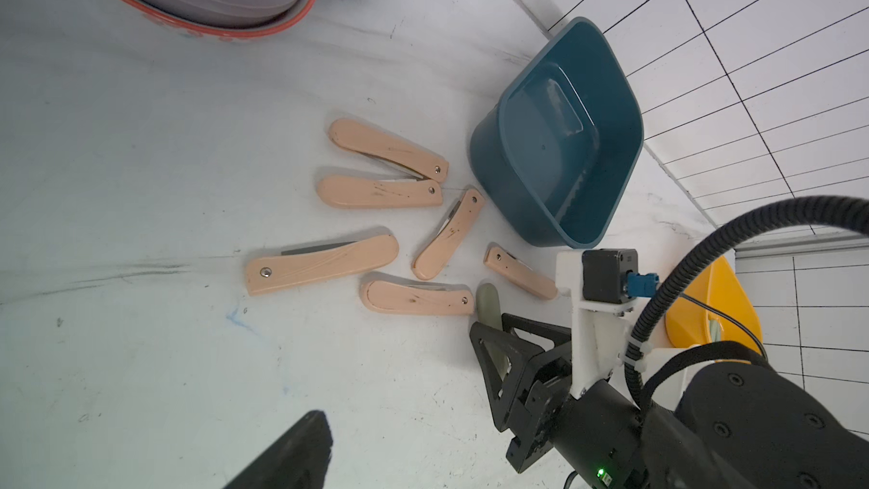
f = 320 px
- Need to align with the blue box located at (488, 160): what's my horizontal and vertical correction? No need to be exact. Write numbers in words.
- Right: nine millimetres, then up: eighteen millimetres.
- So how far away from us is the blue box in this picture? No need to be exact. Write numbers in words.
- Two hundred eighty-six millimetres.
